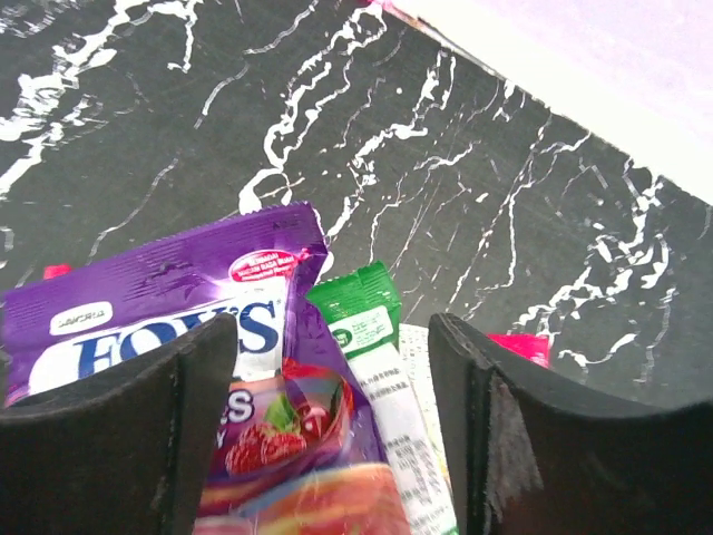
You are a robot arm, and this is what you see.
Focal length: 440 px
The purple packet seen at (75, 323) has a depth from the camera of 16.3 centimeters.
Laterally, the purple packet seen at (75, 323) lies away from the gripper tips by 9.8 centimeters left.
